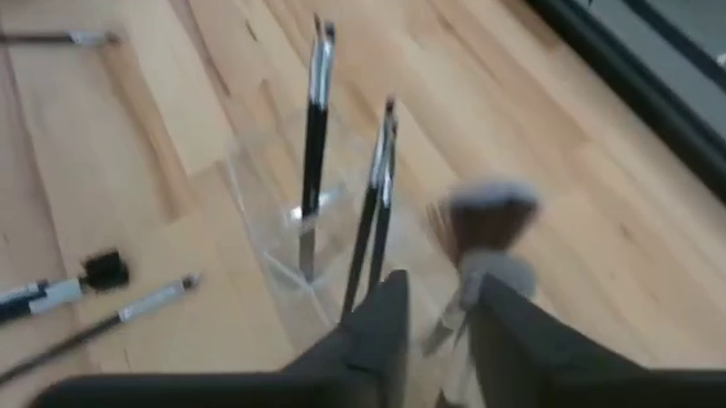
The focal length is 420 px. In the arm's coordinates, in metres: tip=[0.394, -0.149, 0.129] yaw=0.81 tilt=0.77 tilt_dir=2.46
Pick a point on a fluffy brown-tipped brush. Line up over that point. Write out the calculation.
Fluffy brown-tipped brush: pixel (484, 218)
Spot straight below the gripper: (436, 348)
Error right in the image ≈ 0.014 m
Error up in the image ≈ 0.026 m
Image right, in the arm's axes = (cos(yaw), sin(yaw)) = (cos(0.81), sin(0.81)) = (0.689, 0.724)
Image up, in the arm's axes = (-sin(yaw), cos(yaw)) = (-0.724, 0.689)
Move = error right × image right + error up × image up = 0.014 × (0.689, 0.724) + 0.026 × (-0.724, 0.689) = (-0.009, 0.028) m
Target = tip + move = (0.394, -0.149) + (-0.009, 0.028) = (0.385, -0.121) m
Length of the move = √((-0.009)² + 0.028²) = 0.029 m
Already lined up (within 0.02 m)? 0.029 ≥ 0.02, so no
